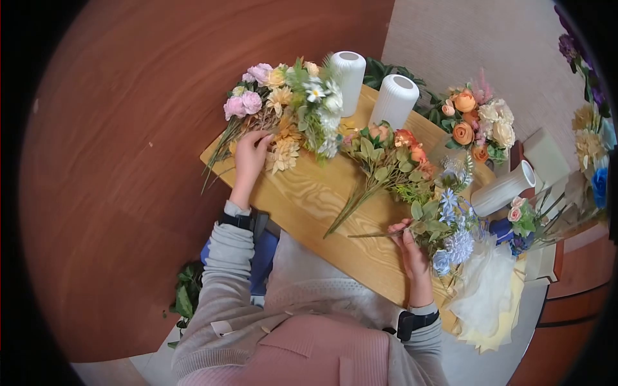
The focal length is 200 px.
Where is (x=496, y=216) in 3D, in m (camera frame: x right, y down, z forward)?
(0.587, 0.073, 0.467)

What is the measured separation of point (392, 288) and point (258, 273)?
485 millimetres

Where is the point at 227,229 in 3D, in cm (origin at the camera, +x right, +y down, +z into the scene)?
(-18.2, 6.8, 34.7)

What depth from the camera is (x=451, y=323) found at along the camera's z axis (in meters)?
0.364

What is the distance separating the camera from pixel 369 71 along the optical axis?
1175 millimetres

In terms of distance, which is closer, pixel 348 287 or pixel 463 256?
pixel 463 256

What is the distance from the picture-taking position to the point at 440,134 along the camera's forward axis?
60.0 cm

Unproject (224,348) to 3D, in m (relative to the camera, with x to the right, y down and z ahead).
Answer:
(-0.110, 0.175, 0.152)

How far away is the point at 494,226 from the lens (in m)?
0.459

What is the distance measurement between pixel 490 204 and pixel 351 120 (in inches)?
20.52

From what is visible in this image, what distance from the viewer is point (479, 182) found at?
53.0 cm

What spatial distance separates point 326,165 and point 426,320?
451mm

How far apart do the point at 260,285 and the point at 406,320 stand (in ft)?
1.811

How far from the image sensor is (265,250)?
674 millimetres

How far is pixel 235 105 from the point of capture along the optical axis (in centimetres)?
42.6

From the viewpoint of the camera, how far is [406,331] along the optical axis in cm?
31.3

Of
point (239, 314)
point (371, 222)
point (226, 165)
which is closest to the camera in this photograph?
point (239, 314)

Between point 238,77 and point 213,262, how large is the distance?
0.513 m

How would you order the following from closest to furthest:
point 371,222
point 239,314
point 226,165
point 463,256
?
1. point 239,314
2. point 463,256
3. point 371,222
4. point 226,165

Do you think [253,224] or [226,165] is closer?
[253,224]

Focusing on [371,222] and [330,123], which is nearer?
[330,123]

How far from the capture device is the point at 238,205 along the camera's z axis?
1.205ft

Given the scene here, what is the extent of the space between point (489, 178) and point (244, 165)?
0.795 metres
